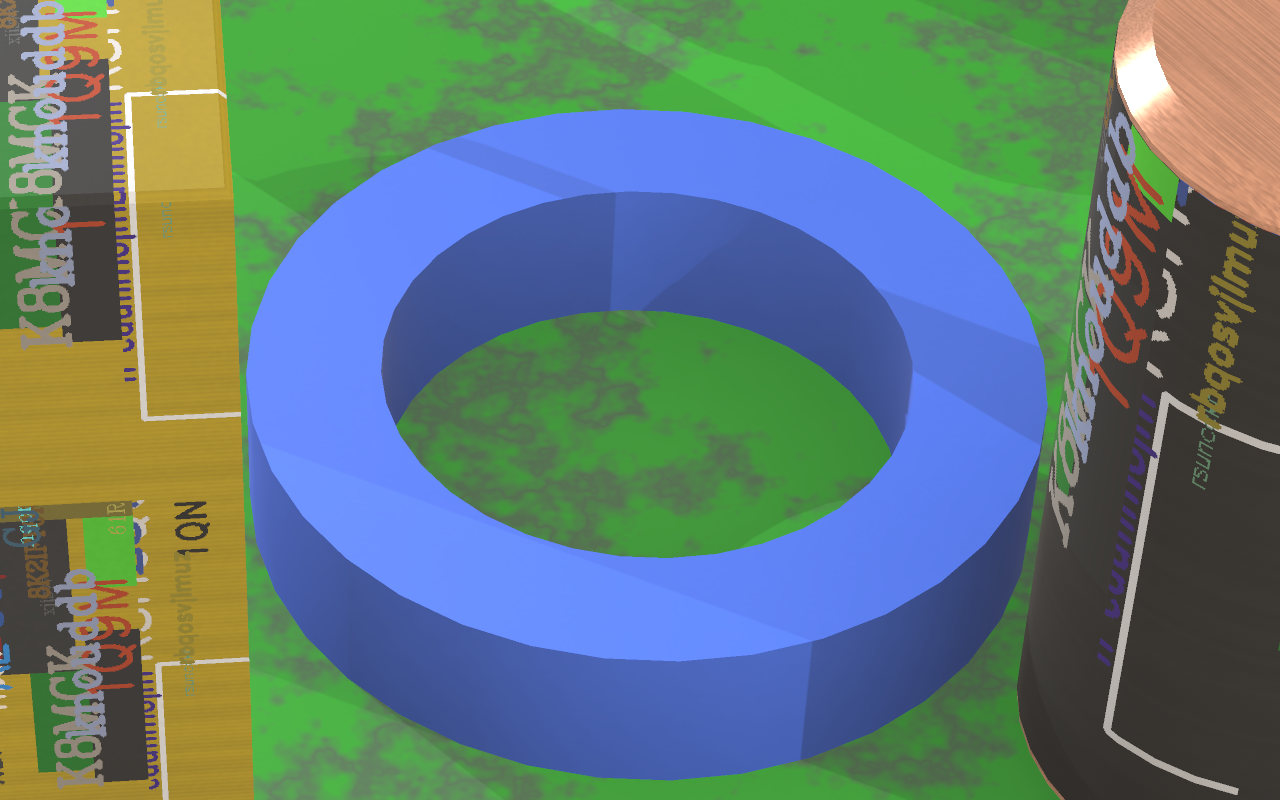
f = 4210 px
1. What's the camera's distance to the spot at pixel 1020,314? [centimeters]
61.1 centimeters
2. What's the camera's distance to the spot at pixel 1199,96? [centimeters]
49.4 centimeters
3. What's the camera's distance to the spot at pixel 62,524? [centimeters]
42.1 centimeters
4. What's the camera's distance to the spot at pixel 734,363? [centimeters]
63.6 centimeters
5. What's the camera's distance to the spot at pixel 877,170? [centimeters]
63.3 centimeters
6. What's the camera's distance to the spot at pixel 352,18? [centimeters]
69.2 centimeters
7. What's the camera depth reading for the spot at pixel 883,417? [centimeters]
62.4 centimeters
